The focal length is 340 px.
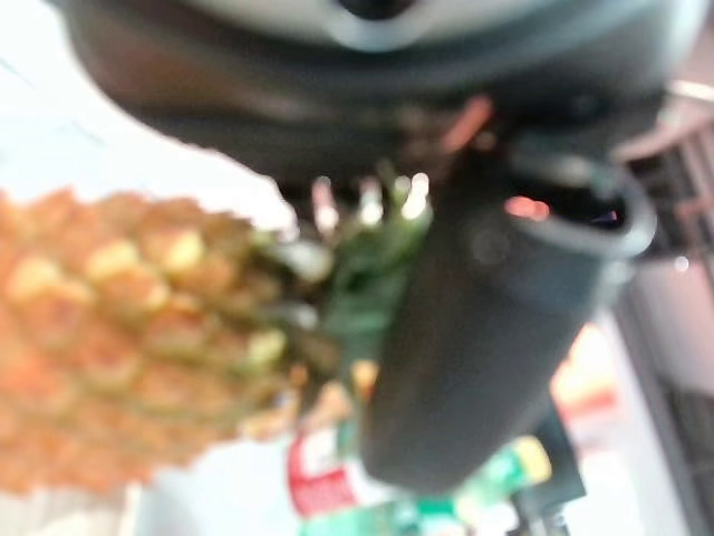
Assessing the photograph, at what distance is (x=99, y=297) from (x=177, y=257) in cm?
2.1

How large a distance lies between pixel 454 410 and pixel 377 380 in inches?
0.65

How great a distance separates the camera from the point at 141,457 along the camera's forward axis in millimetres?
100

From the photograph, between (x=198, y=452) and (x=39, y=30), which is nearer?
(x=198, y=452)

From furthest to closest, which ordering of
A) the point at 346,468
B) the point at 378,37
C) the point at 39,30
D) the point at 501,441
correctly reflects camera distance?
the point at 346,468, the point at 39,30, the point at 501,441, the point at 378,37

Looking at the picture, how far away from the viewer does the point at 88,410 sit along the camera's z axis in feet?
0.294

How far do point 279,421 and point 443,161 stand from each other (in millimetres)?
90

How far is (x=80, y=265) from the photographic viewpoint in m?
0.086

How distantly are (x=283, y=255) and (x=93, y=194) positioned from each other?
167 mm

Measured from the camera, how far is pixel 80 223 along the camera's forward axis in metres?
0.092

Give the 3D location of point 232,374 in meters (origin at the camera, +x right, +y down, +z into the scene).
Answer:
(-0.039, 0.026, 0.095)

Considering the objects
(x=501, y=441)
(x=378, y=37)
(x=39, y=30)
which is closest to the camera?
(x=378, y=37)

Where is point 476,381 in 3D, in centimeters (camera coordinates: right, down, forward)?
(1.9, 1.8, 6.1)

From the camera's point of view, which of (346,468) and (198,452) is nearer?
(198,452)

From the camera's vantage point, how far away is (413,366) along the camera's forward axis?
0.210ft

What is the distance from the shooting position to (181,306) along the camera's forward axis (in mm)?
89

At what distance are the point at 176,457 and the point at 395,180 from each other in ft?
0.342

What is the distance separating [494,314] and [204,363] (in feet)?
0.253

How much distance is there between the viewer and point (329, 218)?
9.8 centimetres

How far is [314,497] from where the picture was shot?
0.265 m

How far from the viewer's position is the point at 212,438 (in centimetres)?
10.3

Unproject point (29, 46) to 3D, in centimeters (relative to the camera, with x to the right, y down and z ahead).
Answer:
(-16.6, -11.3, 15.8)

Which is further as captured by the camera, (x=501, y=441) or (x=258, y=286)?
(x=258, y=286)
